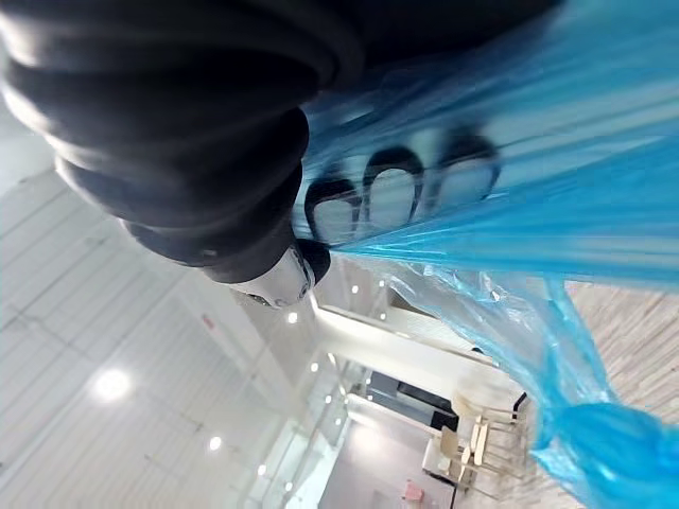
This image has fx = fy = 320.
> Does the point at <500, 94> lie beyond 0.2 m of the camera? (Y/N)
N
